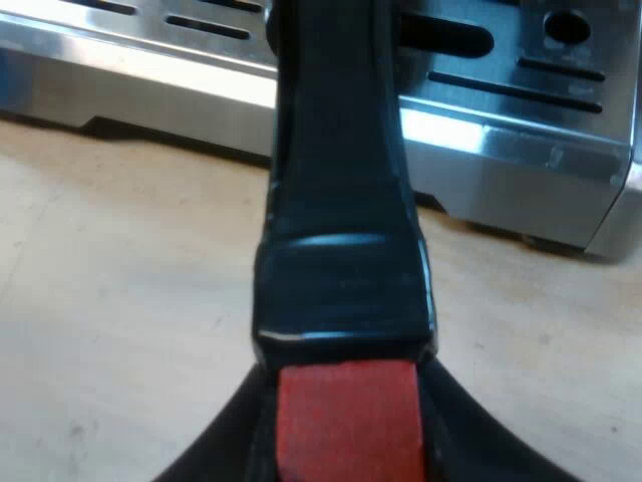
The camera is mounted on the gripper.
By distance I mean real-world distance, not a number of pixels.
**Question:** What's the straight distance from the spot at pixel (569, 238) over to the spot at pixel (529, 40)?
**Answer:** About 0.082 m

**Question:** Which has the larger depth value, the spot at pixel (361, 97) or the spot at pixel (569, 238)?
**Answer:** The spot at pixel (569, 238)

**Question:** Estimate the camera's range to the spot at pixel (486, 107).
**Answer:** About 0.236 m

**Question:** what is distance of the spot at pixel (565, 288) to the camera
**Answer:** About 0.265 m

**Question:** For this image, determine the depth of the spot at pixel (548, 295).
**Answer:** About 0.264 m

**Question:** How far off is the spot at pixel (486, 107) from the spot at pixel (460, 180)?
**Answer:** About 0.029 m

